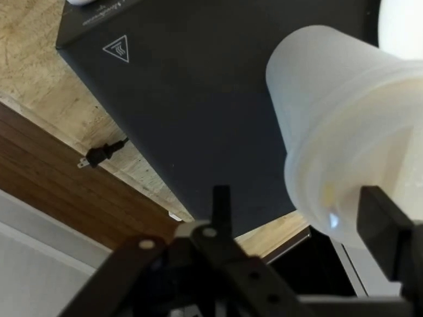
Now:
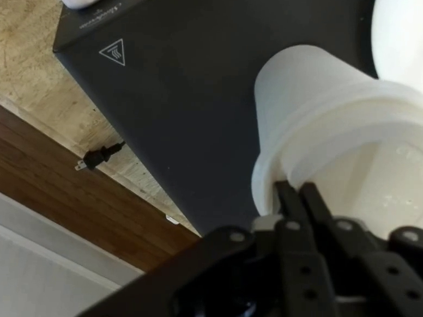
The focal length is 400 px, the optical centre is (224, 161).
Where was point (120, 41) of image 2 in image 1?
[124, 37]
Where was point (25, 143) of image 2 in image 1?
[26, 141]
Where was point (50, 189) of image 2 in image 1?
[51, 186]
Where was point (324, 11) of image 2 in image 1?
[330, 5]
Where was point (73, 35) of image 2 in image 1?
[76, 32]
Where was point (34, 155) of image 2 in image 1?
[35, 153]
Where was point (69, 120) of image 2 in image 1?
[71, 117]
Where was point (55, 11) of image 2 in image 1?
[56, 7]
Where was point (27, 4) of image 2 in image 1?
[28, 1]
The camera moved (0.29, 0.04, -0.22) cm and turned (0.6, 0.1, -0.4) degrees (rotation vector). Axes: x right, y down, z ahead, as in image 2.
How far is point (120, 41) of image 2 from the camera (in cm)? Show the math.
Match in image 1: (124, 37)
Lens distortion: small
Without the rotation = (124, 37) rotated by (-0.6, -0.1, 0.4) degrees = (124, 41)
Shift in x = 124 - 120 = 4 px, too small to triangulate
Depth by eye ≈ 23.2 cm
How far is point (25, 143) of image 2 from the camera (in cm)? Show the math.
Match in image 1: (26, 141)
Lens distortion: small
Without the rotation = (26, 141) rotated by (-0.6, -0.1, 0.4) degrees = (25, 144)
Shift in y = 144 - 143 = 1 px, too small to triangulate
Depth by eye ≈ 143.6 cm
